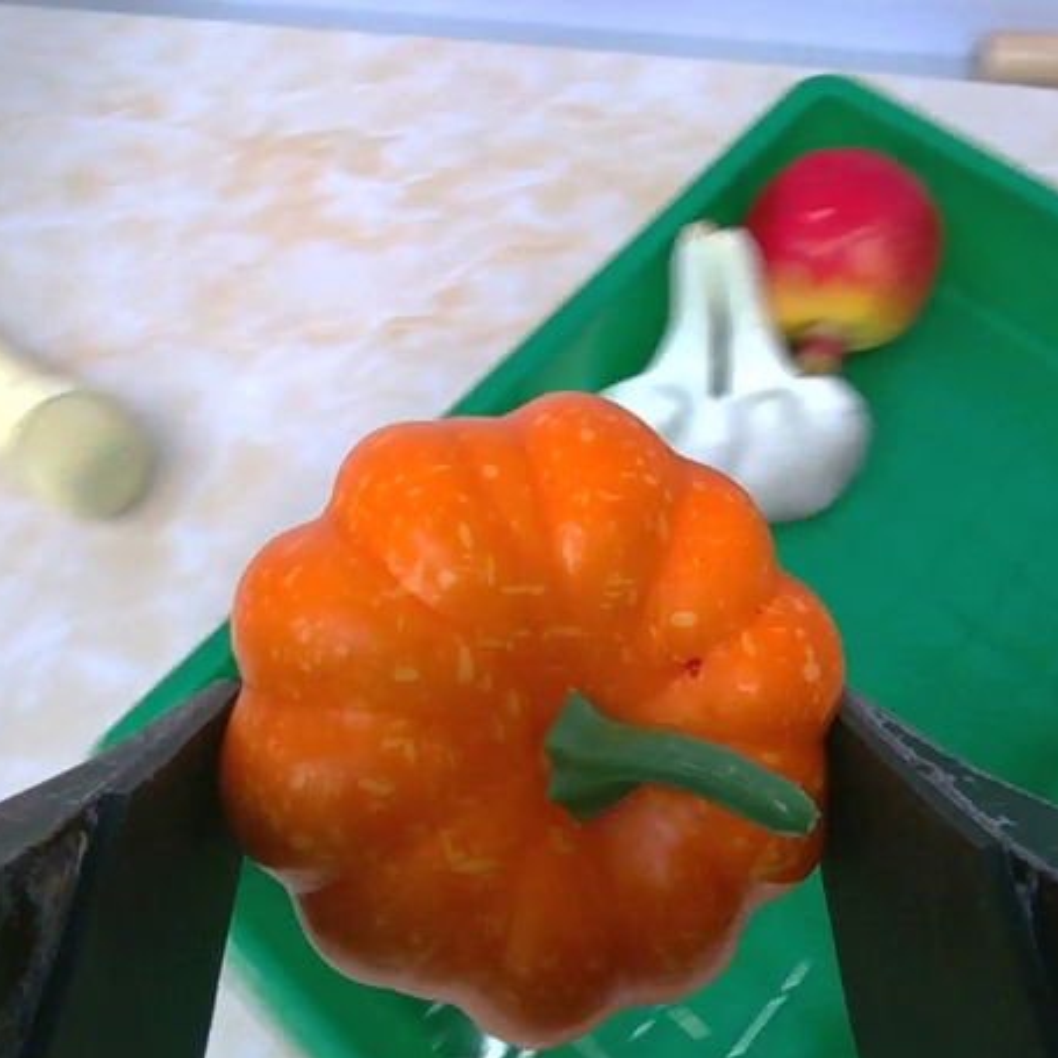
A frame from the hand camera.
depth reading for the orange pumpkin: 11.5 cm
required jaw opening for the reddish fruit @ (847, 226): 6.4 cm
the orange pumpkin width, estimated: 7.1 cm
